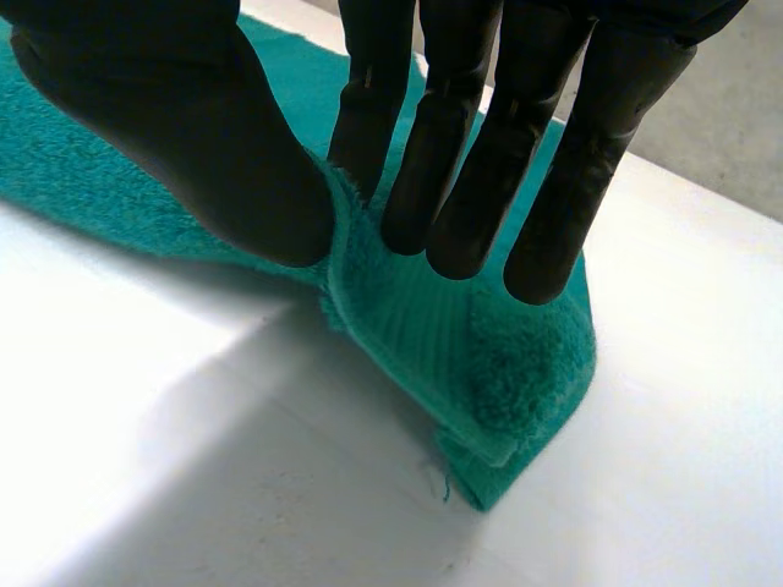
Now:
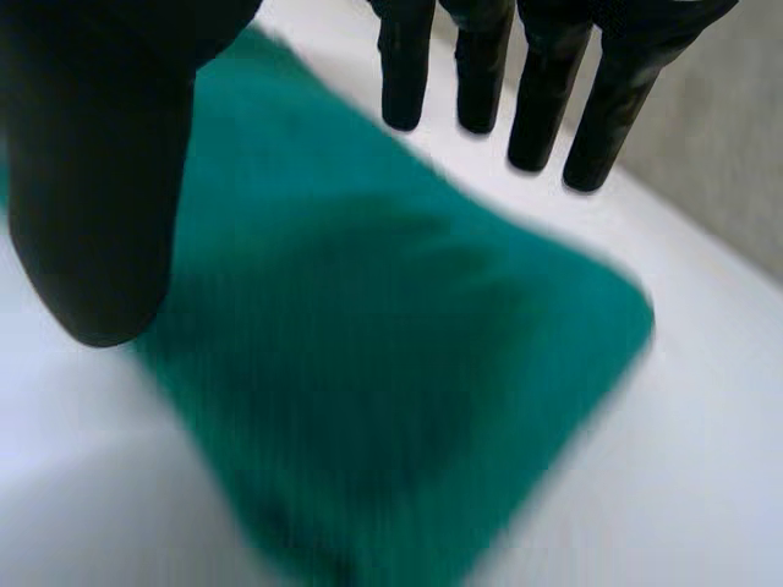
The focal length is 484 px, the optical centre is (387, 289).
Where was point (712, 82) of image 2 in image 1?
out of view
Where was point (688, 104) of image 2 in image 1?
out of view
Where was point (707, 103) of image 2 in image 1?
out of view
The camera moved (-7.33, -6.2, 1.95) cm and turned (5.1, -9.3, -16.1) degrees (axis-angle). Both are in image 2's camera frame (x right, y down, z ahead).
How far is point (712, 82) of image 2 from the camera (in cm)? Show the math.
Same point in image 1: out of view, so can't triangulate
Depth by eye ≈ 51.5 cm
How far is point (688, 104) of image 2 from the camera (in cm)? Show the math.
Same point in image 1: out of view, so can't triangulate
Depth by eye ≈ 53.4 cm
